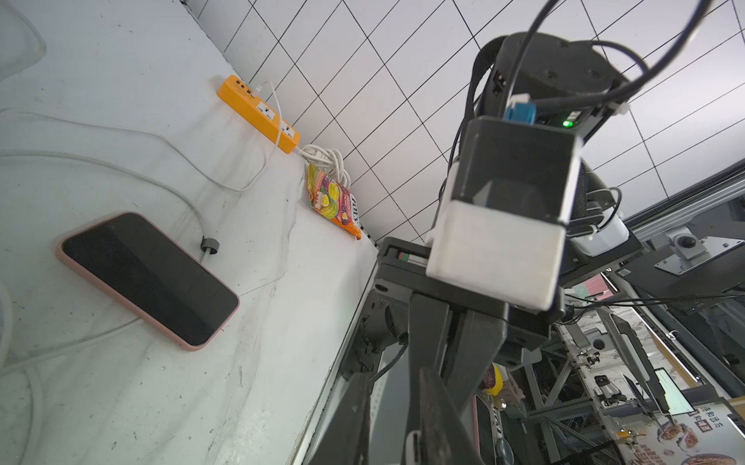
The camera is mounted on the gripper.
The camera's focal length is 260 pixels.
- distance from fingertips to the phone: 30.0 centimetres.
